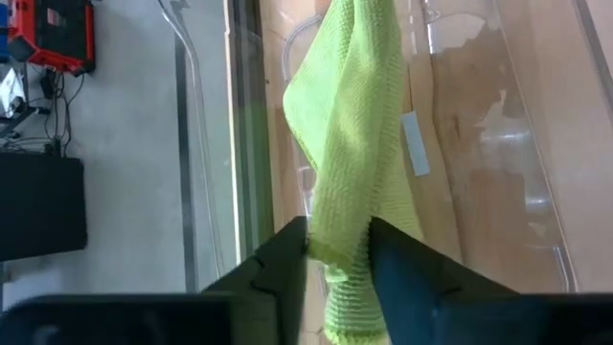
Relative to the gripper's current aim, how far over and up or down is the green towel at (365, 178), in inches? Answer: 0.3 right, 0.8 up
what depth is the green towel at
Answer in inches. Number only. Answer: 4.1
